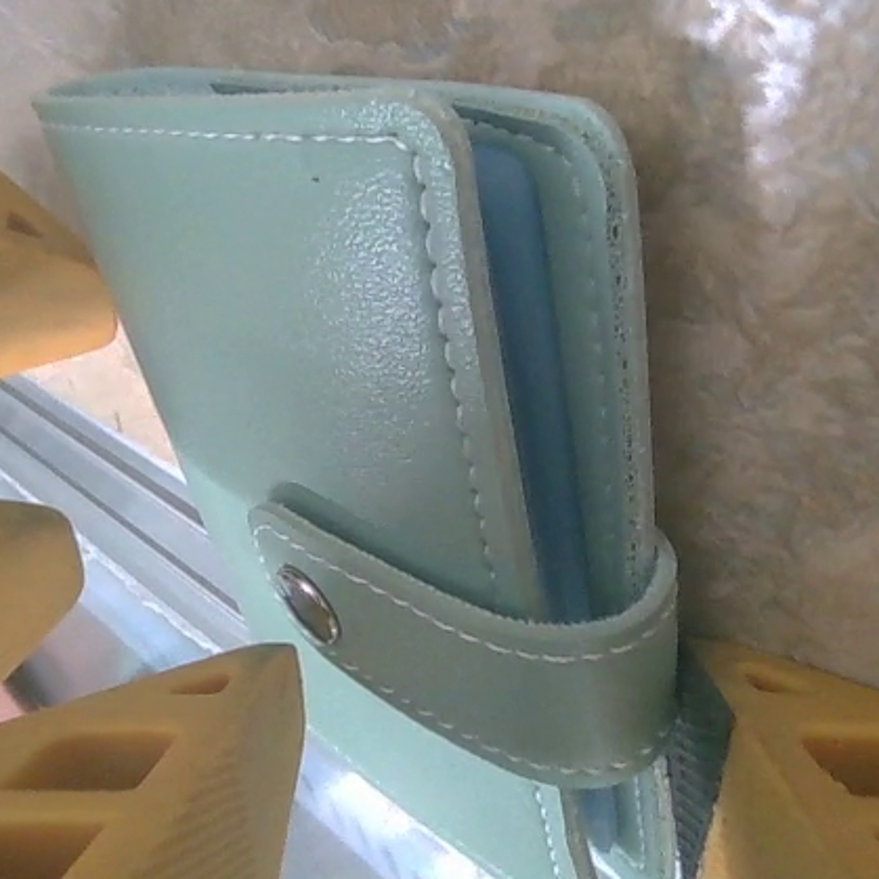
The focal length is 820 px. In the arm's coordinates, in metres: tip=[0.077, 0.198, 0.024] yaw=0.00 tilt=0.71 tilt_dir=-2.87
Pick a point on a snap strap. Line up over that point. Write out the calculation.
Snap strap: at (447, 638)
Going straight down, the gripper lands at: (501, 695)
Error right in the image ≈ 0.002 m
Error up in the image ≈ 0.023 m
Image right, in the arm's axes = (cos(yaw), sin(yaw)) = (cos(0.00), sin(0.00)) = (1.000, 0.000)
Image up, in the arm's axes = (-sin(yaw), cos(yaw)) = (0.000, 1.000)
Move = error right × image right + error up × image up = 0.002 × (1.000, 0.000) + 0.023 × (0.000, 1.000) = (0.002, 0.023) m
Target = tip + move = (0.077, 0.198) + (0.002, 0.023) = (0.079, 0.221) m
Length of the move = √(0.002² + 0.023²) = 0.023 m
Lined up already (within 0.02 m)? 0.023 ≥ 0.02, so no
